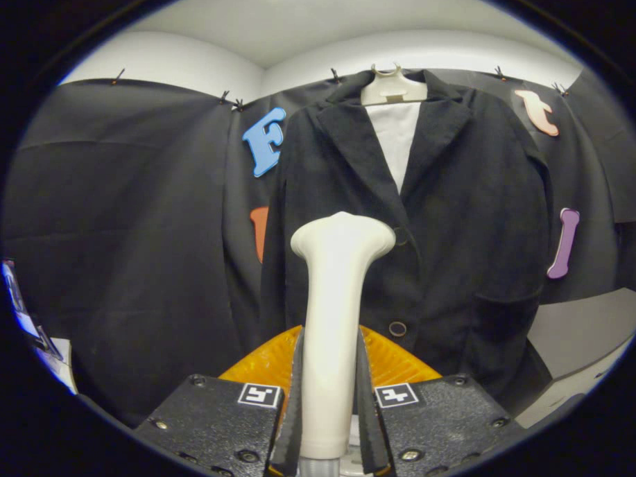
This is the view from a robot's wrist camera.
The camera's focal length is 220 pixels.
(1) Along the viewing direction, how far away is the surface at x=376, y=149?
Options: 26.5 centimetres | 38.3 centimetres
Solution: 26.5 centimetres
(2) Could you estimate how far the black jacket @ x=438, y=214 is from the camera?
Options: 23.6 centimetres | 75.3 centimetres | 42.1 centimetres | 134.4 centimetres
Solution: 23.6 centimetres
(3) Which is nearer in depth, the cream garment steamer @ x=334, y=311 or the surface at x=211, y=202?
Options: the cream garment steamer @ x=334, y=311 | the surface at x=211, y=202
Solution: the cream garment steamer @ x=334, y=311
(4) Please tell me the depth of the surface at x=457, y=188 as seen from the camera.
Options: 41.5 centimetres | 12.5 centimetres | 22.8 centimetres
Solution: 22.8 centimetres
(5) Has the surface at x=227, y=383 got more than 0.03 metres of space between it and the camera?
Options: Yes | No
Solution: Yes
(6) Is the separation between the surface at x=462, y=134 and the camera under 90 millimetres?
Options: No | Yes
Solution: No
